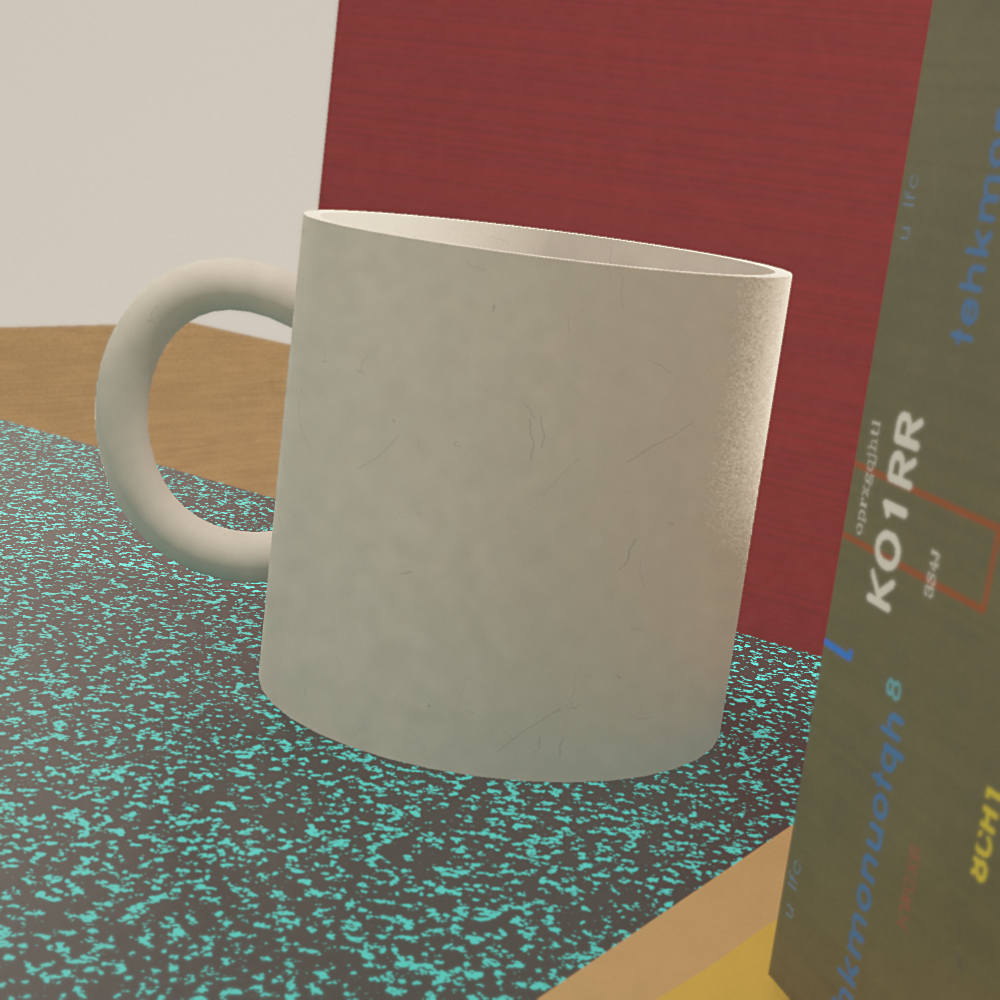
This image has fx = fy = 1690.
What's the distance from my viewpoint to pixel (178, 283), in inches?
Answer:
Approximately 12.4 inches.
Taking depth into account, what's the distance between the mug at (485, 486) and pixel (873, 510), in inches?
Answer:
Approximately 3.5 inches.
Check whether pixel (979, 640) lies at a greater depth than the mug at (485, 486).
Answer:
No.
